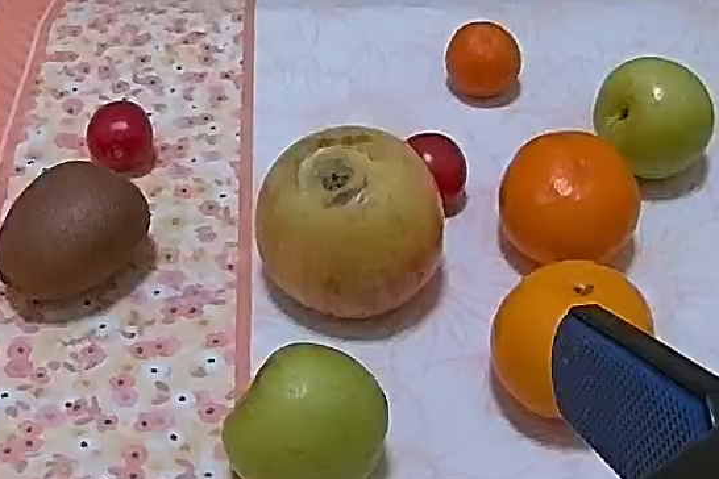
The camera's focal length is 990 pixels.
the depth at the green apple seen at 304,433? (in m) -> 0.29 m
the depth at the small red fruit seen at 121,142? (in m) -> 0.43 m
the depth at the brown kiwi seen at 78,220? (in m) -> 0.37 m
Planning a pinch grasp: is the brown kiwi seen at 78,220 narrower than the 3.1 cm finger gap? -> no
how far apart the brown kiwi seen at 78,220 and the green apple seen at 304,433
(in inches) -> 5 in
